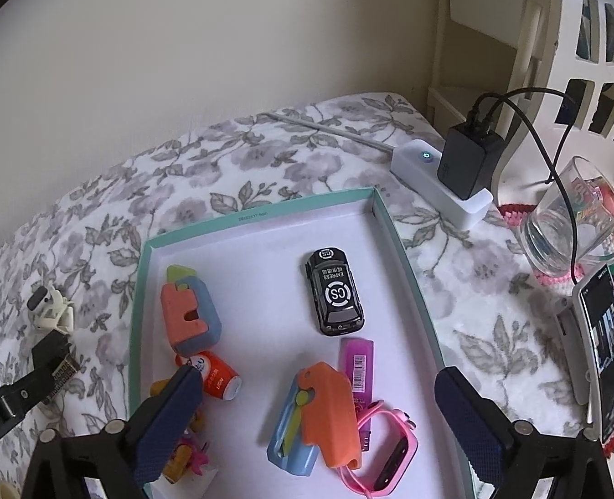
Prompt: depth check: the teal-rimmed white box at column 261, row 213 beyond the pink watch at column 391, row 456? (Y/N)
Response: Y

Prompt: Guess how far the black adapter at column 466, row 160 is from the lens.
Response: 0.204 m

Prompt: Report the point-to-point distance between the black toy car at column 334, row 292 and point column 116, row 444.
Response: 0.162 m

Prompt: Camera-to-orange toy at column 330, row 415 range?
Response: 0.133 m

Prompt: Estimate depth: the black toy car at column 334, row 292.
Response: 0.193 m

